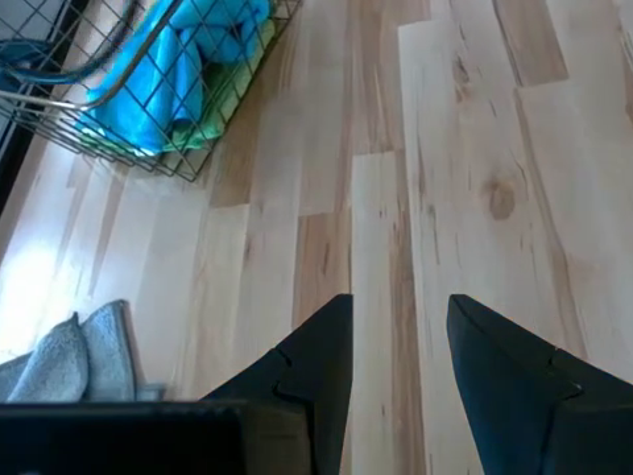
[request] Is the grey towel @ (77,368) further left than the gripper is?
[reply] Yes
[request] find the forward offset of the light blue towel @ (209,33) from the fingertips along the gripper's axis
[reply] Approx. 32 centimetres
[request] sideways move needed to align with the light blue towel @ (209,33)?
[reply] 15 centimetres left
[request] camera to the grey towel @ (77,368) distance pls
[reply] Approx. 31 centimetres
[request] The light blue towel @ (209,33): how far above or below the gripper axis, as the wrist camera sees it?
[reply] 10 centimetres up
[request] In the camera on the hand, the grey towel @ (77,368) is how much up or down from the gripper center line?
[reply] 14 centimetres down
